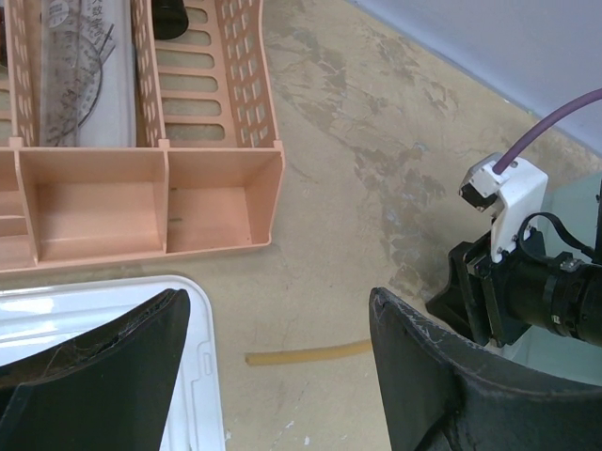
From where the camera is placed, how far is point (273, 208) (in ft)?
1.02

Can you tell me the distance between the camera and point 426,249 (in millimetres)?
449

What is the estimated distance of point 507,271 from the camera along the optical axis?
1.050 feet

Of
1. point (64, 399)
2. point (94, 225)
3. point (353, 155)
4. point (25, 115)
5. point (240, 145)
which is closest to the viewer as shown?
point (64, 399)

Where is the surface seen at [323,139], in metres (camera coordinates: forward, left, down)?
(0.420, -0.023, -0.089)

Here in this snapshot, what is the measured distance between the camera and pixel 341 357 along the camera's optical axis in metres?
0.38

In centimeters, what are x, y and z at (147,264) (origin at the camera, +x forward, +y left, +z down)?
(31.8, 12.2, 3.1)

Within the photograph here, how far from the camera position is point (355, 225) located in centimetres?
41.4

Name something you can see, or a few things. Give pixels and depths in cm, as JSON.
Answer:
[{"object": "grey lid", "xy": [35, 315], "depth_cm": 27.0}]

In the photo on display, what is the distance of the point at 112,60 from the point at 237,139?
0.12 m

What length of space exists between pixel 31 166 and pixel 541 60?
1.930 feet

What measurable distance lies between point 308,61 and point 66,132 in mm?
251

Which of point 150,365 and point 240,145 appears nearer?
point 150,365

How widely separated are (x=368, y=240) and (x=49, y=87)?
308mm

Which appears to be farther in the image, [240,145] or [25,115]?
[240,145]

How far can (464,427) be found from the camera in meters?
0.07

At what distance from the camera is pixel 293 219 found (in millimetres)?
385

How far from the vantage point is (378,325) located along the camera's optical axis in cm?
13.3
